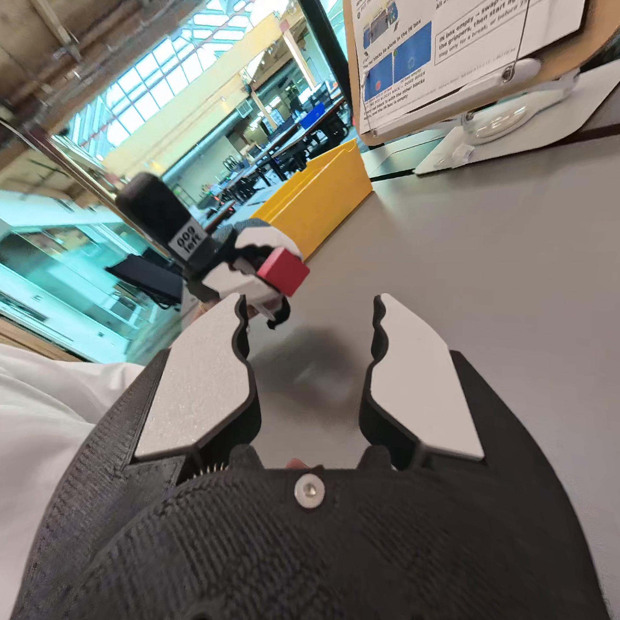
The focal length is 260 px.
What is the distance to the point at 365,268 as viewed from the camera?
36.8cm

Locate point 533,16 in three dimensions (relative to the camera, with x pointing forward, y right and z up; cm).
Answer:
(22.7, 19.5, 25.7)

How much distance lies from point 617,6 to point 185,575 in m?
0.393

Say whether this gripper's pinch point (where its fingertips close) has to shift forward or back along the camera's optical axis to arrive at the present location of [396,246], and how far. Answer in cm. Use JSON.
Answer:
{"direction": "forward", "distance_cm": 21.5}

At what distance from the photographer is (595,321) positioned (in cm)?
16.6

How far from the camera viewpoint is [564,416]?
0.478 ft

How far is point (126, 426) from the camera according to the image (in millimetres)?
65

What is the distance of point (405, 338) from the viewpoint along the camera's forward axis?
0.095m

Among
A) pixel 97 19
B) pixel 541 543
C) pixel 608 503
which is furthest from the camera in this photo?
pixel 97 19

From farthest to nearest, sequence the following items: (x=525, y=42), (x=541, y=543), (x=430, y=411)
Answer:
(x=525, y=42) > (x=430, y=411) > (x=541, y=543)

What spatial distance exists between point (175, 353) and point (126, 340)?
19.091 ft

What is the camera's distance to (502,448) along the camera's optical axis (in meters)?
0.061

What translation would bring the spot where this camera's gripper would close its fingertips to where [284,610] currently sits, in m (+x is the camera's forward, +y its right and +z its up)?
(-0.108, -0.004, -0.051)

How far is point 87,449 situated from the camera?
60 millimetres

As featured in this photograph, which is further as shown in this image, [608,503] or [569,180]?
[569,180]

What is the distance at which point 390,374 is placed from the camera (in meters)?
0.080

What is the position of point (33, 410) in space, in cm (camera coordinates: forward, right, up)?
(25.1, -26.7, -9.7)

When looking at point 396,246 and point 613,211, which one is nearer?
point 613,211

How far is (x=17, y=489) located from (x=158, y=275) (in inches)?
45.98

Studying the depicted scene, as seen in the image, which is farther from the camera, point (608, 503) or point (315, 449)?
point (315, 449)

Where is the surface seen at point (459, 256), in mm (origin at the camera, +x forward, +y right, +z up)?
(275, 158, 57)

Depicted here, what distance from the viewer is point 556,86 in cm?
32.7

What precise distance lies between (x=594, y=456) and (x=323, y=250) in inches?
17.12

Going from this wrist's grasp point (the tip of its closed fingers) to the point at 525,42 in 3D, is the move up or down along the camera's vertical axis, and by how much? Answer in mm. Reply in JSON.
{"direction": "up", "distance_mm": 235}

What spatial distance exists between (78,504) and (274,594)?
0.140 feet

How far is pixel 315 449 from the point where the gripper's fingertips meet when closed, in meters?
0.153

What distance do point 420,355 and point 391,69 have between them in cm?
45.2
